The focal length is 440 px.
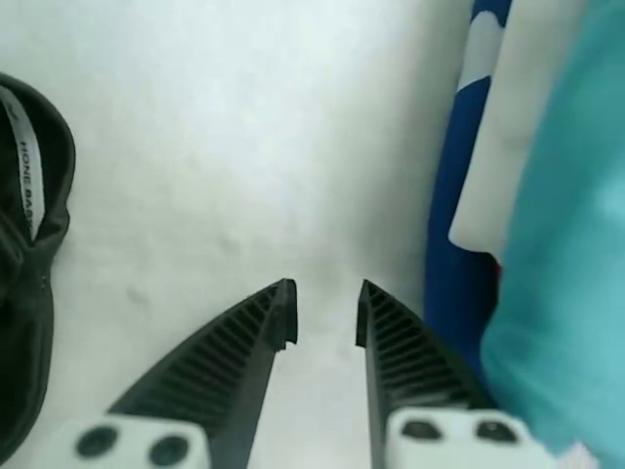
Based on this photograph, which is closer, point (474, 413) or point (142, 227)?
point (474, 413)

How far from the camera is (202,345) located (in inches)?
3.95

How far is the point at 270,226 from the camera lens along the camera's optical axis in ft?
0.47

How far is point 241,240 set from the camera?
14.2 centimetres

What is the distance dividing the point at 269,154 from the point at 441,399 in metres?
0.09

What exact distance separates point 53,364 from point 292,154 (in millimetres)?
101

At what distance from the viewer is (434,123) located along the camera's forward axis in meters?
0.14

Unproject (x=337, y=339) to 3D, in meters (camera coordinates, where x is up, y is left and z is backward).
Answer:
(-0.034, -0.005, -0.142)

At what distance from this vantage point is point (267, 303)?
12.1cm

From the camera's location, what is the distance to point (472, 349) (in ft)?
0.39

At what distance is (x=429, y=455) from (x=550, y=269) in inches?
1.43

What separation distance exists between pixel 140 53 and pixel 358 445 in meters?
0.14

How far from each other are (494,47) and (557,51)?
3.1 centimetres

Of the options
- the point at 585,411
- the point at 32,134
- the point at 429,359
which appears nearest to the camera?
the point at 585,411

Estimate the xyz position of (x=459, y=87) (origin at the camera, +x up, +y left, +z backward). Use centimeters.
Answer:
(4.6, -4.2, -13.7)

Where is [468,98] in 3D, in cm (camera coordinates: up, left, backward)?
(4.0, -4.3, -13.1)

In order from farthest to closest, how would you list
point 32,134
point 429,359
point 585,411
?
point 32,134, point 429,359, point 585,411

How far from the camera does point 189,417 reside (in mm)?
81

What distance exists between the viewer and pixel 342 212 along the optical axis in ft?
0.47

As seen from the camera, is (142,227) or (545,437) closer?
(545,437)

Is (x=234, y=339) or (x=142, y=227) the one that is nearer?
(x=234, y=339)

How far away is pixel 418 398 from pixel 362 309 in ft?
0.12

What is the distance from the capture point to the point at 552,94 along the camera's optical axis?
91 millimetres
